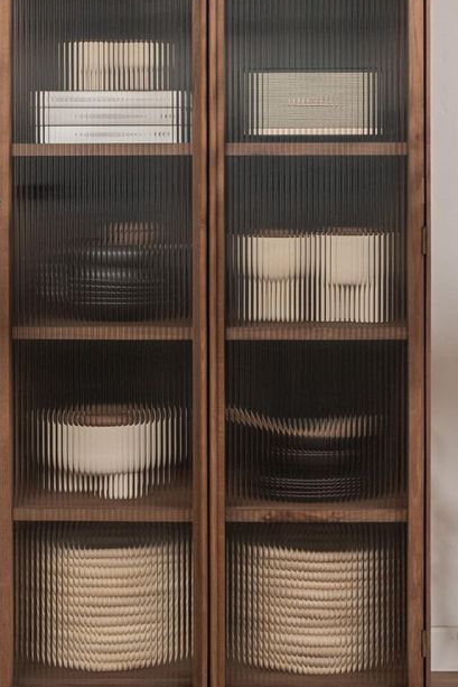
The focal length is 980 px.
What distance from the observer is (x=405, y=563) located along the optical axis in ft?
6.61

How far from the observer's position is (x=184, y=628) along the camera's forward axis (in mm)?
2035

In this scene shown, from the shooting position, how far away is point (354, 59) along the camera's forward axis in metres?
1.99

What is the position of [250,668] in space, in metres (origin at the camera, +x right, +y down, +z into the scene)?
(0.04, 0.68, 2.04)

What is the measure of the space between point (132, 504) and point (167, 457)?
0.12 metres

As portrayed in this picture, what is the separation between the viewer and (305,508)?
2036 mm

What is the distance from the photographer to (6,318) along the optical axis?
198 centimetres

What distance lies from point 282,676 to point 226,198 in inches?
39.2

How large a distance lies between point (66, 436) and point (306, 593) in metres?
0.60

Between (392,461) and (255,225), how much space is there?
22.0 inches

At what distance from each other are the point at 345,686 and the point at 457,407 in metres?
0.79

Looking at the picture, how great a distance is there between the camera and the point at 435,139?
8.03 ft

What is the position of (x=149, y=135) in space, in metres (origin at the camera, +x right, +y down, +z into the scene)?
(-0.16, -0.42, 1.99)

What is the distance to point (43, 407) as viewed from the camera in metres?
2.02

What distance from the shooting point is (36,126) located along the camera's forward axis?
198cm

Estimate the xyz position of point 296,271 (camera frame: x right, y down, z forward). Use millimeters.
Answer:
(138, -147, 2019)

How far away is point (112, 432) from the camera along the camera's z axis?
2036mm

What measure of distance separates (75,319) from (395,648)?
951mm
